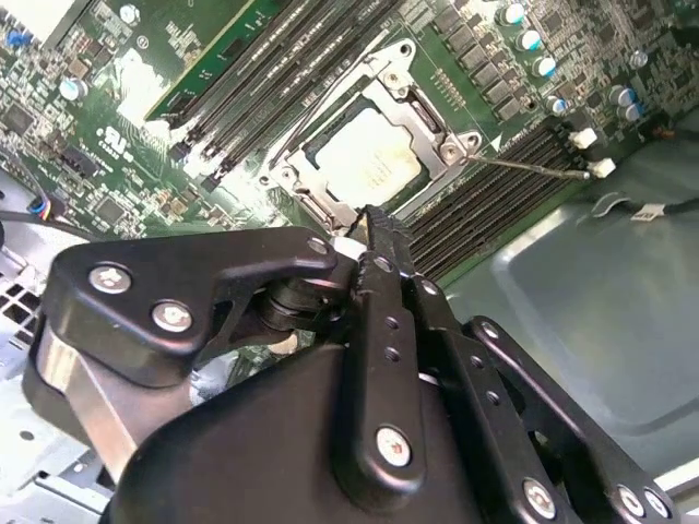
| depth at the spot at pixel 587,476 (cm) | 8.4 |
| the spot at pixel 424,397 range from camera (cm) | 8.7 |
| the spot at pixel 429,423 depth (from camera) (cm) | 8.0 |
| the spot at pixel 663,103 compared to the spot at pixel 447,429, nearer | spot at pixel 447,429 |
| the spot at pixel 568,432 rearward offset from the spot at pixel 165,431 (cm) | 3.6 |
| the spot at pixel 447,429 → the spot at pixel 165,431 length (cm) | 4.9 |
